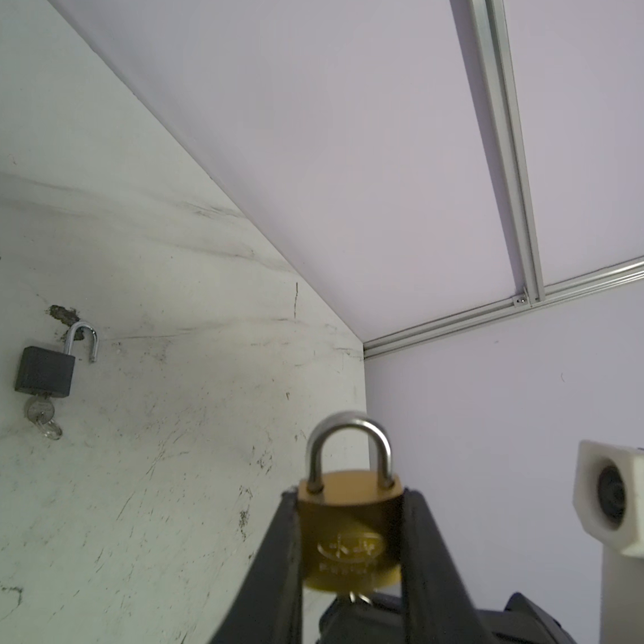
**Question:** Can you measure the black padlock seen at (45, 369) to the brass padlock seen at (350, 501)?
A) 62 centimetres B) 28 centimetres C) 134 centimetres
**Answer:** B

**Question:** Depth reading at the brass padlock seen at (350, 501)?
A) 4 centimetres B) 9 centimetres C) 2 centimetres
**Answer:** B

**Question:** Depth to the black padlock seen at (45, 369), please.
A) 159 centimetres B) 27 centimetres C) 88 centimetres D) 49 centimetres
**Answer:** B

